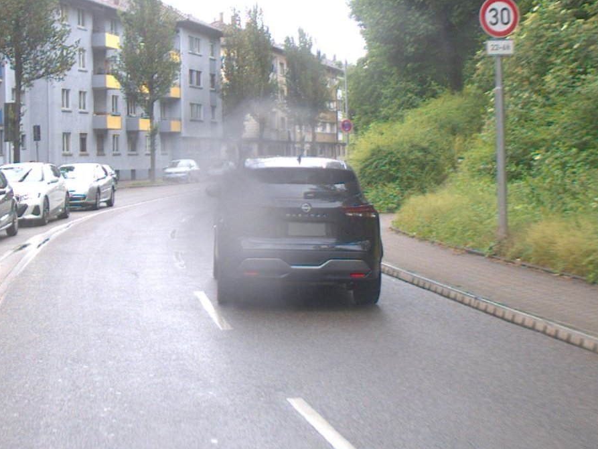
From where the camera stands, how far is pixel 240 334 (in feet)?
35.3

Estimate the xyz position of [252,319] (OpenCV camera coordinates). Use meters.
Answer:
(-0.47, 0.91, 10.90)

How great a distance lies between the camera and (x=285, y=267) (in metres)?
11.0

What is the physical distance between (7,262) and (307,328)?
8.30 m

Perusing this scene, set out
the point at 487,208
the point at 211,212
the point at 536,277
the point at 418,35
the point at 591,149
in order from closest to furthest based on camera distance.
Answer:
the point at 211,212, the point at 536,277, the point at 487,208, the point at 591,149, the point at 418,35

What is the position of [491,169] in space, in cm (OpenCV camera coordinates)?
(448, -122, 2548)

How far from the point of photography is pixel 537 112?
73.8 ft

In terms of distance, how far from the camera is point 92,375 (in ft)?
26.4

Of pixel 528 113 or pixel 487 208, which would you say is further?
pixel 528 113

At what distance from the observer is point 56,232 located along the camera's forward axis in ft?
78.0

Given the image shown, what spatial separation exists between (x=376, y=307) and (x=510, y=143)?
14.4 m

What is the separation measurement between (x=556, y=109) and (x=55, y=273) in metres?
13.4

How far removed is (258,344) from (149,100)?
61.1 meters

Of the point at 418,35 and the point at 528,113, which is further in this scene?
the point at 418,35

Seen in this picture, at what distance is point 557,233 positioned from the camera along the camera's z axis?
1441 cm

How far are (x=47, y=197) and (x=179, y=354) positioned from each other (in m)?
18.4

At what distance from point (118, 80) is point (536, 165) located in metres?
48.2

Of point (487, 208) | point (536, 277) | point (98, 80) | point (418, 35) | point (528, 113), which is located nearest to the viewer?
point (536, 277)

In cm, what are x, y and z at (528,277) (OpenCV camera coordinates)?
(284, 62, 1362)

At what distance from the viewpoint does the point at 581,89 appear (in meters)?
22.3

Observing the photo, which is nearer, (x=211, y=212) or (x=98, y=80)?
(x=211, y=212)

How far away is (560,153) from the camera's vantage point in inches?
881

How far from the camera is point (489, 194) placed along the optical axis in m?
20.9
